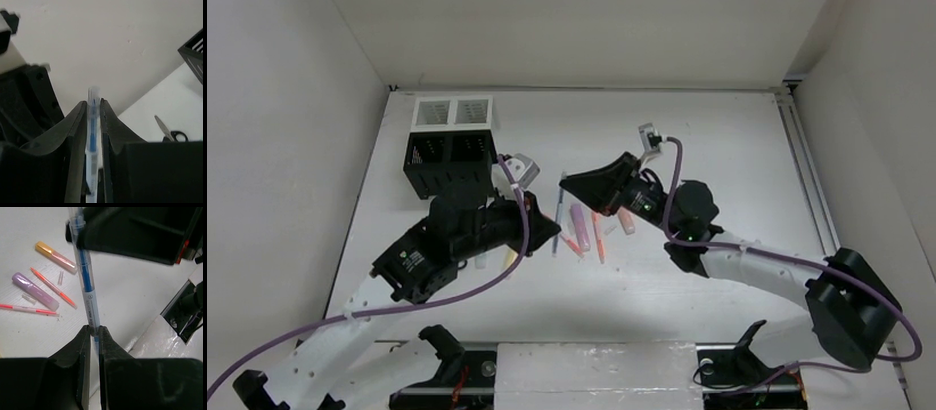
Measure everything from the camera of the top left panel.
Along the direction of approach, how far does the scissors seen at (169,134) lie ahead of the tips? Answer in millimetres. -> 138 millimetres
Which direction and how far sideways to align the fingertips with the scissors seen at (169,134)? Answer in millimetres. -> right by 172 millimetres
